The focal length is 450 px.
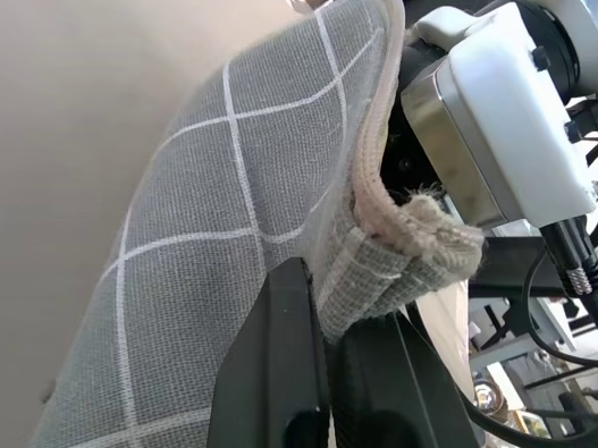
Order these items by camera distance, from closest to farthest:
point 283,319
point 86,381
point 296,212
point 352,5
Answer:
1. point 283,319
2. point 86,381
3. point 296,212
4. point 352,5

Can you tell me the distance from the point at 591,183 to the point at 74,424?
11.8 centimetres

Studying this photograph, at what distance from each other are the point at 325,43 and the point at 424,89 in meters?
0.050

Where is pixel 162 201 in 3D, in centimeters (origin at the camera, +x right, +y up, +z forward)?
(-3.7, 0.6, 12.1)

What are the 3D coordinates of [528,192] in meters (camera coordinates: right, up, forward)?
(0.049, 0.007, 0.100)

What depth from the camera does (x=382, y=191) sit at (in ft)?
0.204

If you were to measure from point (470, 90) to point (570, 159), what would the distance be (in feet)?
0.081

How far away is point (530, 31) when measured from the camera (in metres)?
0.150

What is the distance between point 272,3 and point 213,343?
40.8 centimetres

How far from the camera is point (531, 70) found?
95 millimetres

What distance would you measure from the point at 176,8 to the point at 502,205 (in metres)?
0.228

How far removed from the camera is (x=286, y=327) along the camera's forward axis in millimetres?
64

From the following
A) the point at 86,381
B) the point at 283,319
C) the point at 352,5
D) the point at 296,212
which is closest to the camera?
the point at 283,319

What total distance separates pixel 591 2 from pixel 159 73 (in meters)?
0.168

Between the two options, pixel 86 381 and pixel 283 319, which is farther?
pixel 86 381

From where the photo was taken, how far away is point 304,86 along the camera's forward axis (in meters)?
0.139

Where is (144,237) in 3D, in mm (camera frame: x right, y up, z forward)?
(-40, -4, 114)

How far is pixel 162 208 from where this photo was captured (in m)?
0.119

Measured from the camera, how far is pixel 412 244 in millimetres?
61

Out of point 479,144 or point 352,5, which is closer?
point 479,144

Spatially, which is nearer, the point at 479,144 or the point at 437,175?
the point at 479,144

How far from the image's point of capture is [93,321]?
0.100 metres

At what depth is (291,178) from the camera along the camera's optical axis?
0.123 metres
